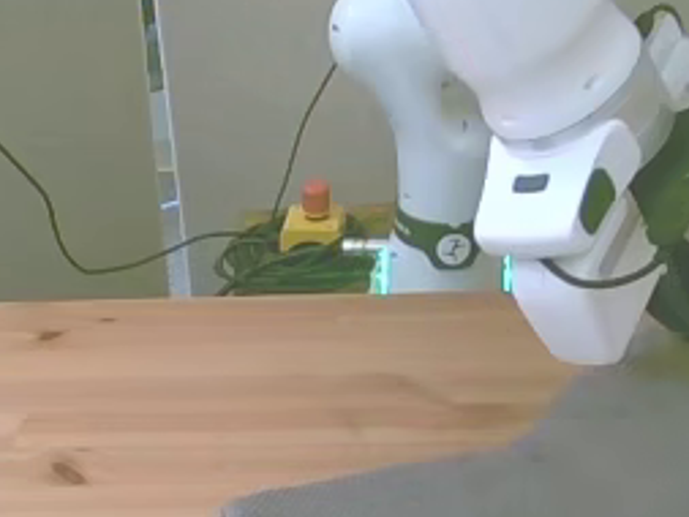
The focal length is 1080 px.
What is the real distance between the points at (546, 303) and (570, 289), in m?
0.020
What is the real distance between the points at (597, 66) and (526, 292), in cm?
12.0
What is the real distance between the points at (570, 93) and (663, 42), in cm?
12.4
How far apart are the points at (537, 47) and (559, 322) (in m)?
0.146
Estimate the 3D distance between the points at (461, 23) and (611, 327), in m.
0.183
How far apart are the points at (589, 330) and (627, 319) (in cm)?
3.6
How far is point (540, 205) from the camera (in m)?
0.546
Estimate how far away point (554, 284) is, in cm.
55.8
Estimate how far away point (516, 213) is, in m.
0.556
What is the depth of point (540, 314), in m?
0.579
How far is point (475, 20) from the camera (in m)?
0.496
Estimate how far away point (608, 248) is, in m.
0.576
